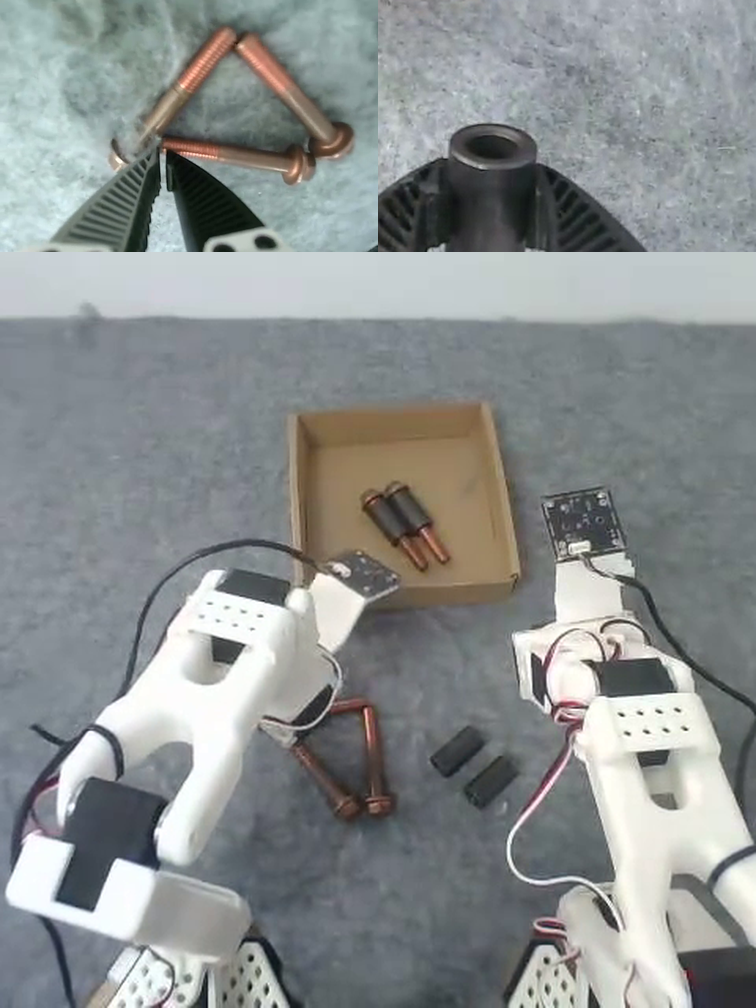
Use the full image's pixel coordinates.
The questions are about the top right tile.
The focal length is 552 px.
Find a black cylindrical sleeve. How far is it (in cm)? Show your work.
Position in the image: (488, 225)
Opposite edges: (452, 210), (534, 214)
Apparent size = √((534 - 452)² + (214 - 210)²) = 82 px
True size ≈ 1.8 cm
Depth = focal length · true size / apparent size = 552 · 1.8 / 82 = 12.1 cm
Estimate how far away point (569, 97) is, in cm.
17.2
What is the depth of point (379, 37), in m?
0.172
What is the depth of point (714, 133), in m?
0.173
